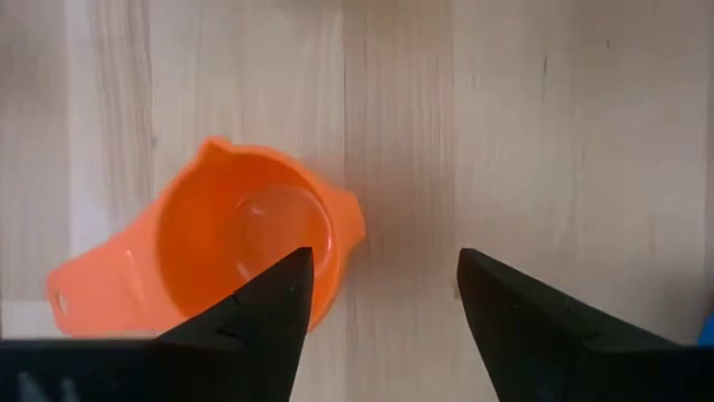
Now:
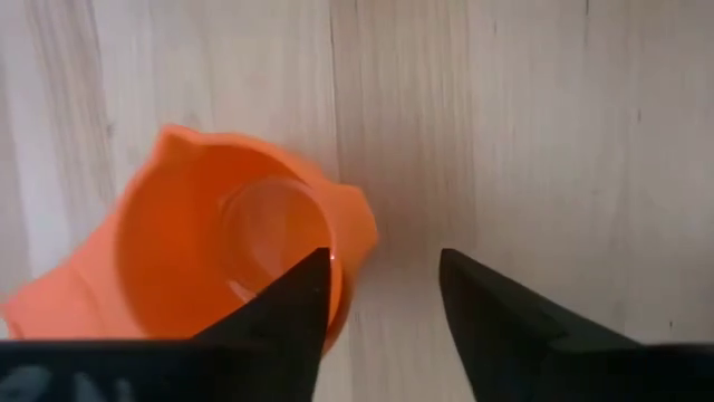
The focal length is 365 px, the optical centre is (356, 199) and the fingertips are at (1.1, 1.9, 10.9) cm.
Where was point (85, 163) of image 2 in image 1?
[128, 166]
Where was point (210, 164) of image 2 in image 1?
[237, 170]
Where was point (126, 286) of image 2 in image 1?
[161, 270]
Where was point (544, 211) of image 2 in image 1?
[510, 223]
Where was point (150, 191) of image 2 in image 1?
[186, 189]
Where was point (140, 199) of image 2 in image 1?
[178, 195]
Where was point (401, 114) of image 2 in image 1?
[397, 138]
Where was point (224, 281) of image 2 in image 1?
[237, 271]
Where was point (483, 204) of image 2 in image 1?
[460, 216]
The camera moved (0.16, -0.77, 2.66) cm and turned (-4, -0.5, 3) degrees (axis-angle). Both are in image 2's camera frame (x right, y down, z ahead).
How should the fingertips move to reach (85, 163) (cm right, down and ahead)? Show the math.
Match in image 1: (128, 166)
Lens distortion: small
Corrected for the turn = (128, 166) rotated by (4, 0.5, -3) degrees = (129, 152)
Disparity in x = 129 - 85 = 44 px
Pixels from centre = 129 - 356 = -227 px
Depth = (focal length * move right - pixels from centre * move ahead) / disparity = (365 * 0.16 - (-227) * 2.66) / 44 = (58.4 - (-603.82)) / 44 = 662.22 / 44 = 15.1 cm
Right of the camera: about -11.4 cm
Down from the camera: about -1.5 cm
Offset = (right, down, depth) - fingertips = (-11.4, -1.5, 15.1) - (1.1, 1.9, 10.9) = (-12.5, -3.4, 4.2) cm
Between the fingers? no
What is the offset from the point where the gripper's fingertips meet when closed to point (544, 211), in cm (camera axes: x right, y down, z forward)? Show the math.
Match in image 1: (510, 223)
Lens distortion: small
Corrected for the turn = (510, 223) rotated by (4, 0.5, -3) degrees = (514, 189)
Disparity in x = 514 - 544 = -30 px
Pixels from centre = 514 - 356 = 158 px
Depth = (focal length * move right - pixels from centre * move ahead) / disparity = (365 * 0.16 - 158 * 2.66) / (-30) = (58.4 - 420.28) / (-30) = -361.88 / (-30) = 12.1 cm
Right of the camera = (x - centre x) * depth / focal length = (544 - 356) * 12.1 / 365 = 6.2 cm
Down from the camera = (y - centre y) * depth / focal length = (211 - 199) * 12.1 / 365 = 0.4 cm
Offset = (right, down, depth) - fingertips = (6.2, 0.4, 12.1) - (1.1, 1.9, 10.9) = (5.1, -1.5, 1.2) cm
Between the fingers? no
